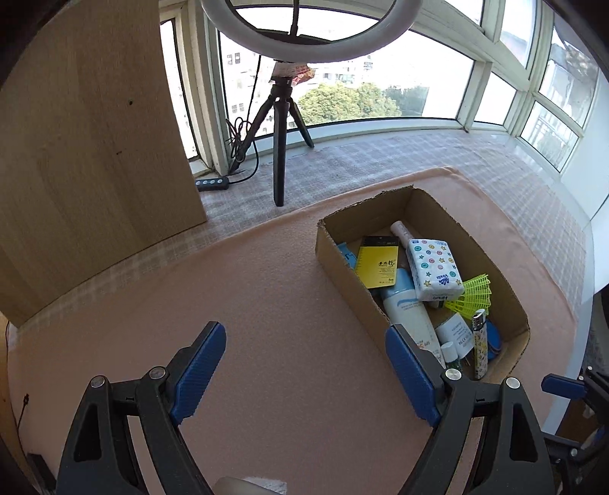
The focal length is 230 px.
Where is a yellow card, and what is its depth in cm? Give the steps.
Pixel: (379, 264)
Edge pixels: (356, 260), (397, 264)
Span in pixels = √((397 − 356)² + (264 − 260)²) = 41 px
Real span ≈ 4.9 cm
Depth = focal length × real span ÷ span in pixels = 230 × 4.9 ÷ 41 = 27.5 cm
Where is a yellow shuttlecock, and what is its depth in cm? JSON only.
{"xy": [471, 293], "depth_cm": 21.8}
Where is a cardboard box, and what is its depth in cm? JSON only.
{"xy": [342, 273], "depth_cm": 23.7}
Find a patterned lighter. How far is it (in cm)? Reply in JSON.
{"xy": [480, 344], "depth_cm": 19.0}
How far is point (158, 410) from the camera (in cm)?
5.1
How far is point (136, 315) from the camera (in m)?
0.242
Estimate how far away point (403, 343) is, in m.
0.093
